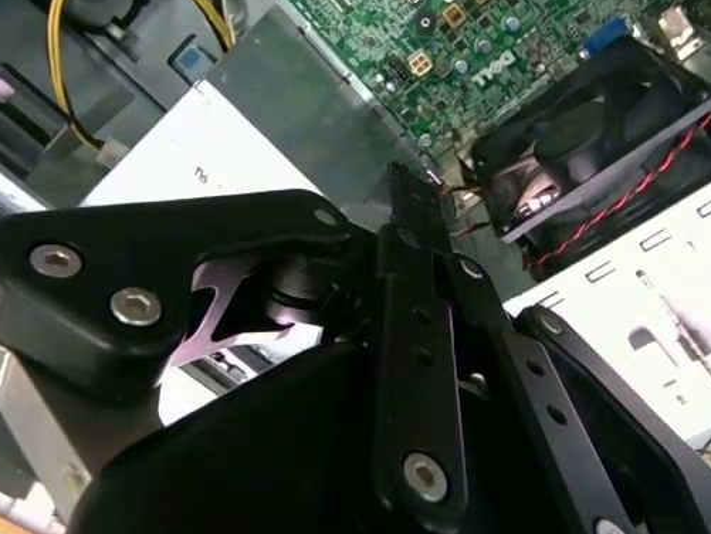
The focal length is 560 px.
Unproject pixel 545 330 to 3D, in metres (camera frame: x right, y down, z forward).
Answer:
(0.040, 0.013, 0.119)

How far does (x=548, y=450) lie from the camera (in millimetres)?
77

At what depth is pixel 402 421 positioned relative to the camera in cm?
7.2

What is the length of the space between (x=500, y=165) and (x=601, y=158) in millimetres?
58

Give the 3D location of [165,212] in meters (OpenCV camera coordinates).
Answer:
(-0.032, -0.009, 0.096)

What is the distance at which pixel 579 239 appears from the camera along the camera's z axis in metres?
0.211

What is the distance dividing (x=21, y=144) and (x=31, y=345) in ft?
0.547

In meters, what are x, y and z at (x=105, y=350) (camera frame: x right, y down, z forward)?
(-0.031, 0.010, 0.070)

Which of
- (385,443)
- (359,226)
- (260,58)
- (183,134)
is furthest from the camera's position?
(260,58)

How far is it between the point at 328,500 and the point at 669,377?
0.470 metres

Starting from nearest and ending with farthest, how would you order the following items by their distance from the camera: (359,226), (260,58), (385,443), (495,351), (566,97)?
(385,443)
(495,351)
(359,226)
(260,58)
(566,97)

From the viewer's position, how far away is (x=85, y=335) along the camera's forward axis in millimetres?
70

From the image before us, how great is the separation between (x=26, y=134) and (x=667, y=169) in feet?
0.770

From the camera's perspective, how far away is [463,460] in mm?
70

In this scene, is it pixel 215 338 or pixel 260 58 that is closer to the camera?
pixel 215 338

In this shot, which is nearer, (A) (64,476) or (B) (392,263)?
(A) (64,476)

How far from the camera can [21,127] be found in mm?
205

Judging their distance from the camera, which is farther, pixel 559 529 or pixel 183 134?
pixel 183 134

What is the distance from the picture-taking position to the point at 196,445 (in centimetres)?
6.6

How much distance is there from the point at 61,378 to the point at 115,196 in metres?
0.159

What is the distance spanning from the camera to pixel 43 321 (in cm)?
7.1

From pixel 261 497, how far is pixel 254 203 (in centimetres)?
6.0

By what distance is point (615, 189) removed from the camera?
0.666ft
